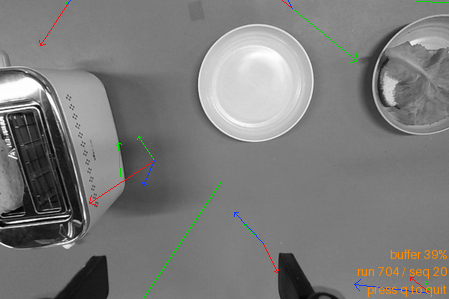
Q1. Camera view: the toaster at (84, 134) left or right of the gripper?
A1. left

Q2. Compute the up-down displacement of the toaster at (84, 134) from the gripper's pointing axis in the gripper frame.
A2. up: 66 mm

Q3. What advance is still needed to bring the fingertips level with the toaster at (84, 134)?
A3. 252 mm

